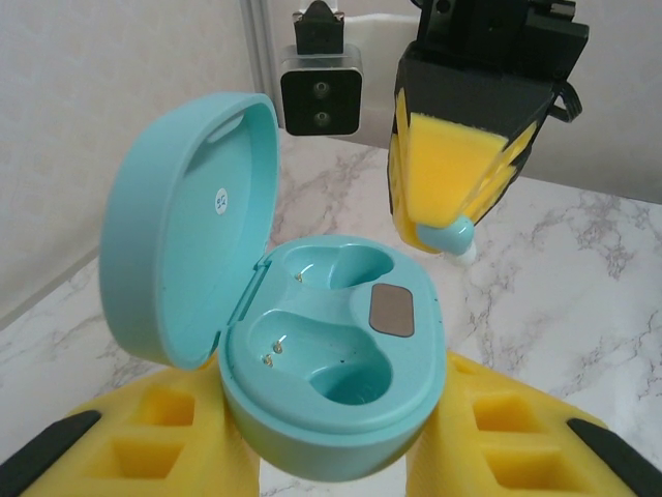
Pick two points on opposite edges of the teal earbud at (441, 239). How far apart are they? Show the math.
True size ~ 1.9 cm
Opposite edges: (420, 240), (473, 238)
Size in pixels = sqrt((473 - 420)**2 + (240 - 238)**2) = 53 px
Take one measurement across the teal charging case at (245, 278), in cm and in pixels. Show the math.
True size ~ 6.0 cm
Opposite edges: (129, 150), (404, 453)
Size in pixels = sqrt((404 - 129)**2 + (453 - 150)**2) = 409 px
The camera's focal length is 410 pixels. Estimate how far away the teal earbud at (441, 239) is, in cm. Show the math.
Distance = focal length * true size / size in pixels = 410 * 1.9 / 53 = 14.7 cm
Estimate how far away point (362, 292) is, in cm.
8.4
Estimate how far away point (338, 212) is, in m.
0.584
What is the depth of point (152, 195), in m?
0.051
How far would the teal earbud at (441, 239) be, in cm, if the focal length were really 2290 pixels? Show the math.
Distance = focal length * true size / size in pixels = 2290 * 1.9 / 53 = 82.1 cm
